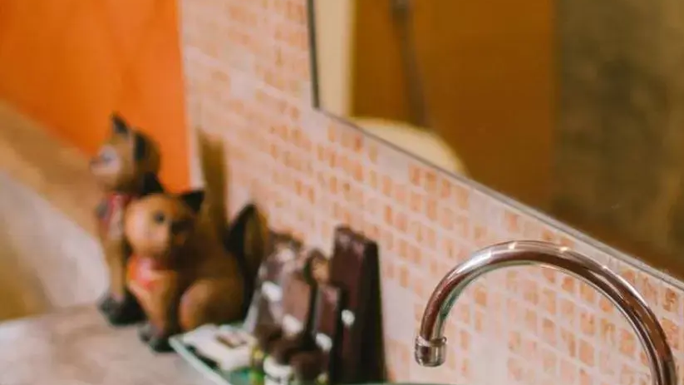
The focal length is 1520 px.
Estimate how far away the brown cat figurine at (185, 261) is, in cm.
170.3
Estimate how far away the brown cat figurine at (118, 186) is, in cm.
174.8
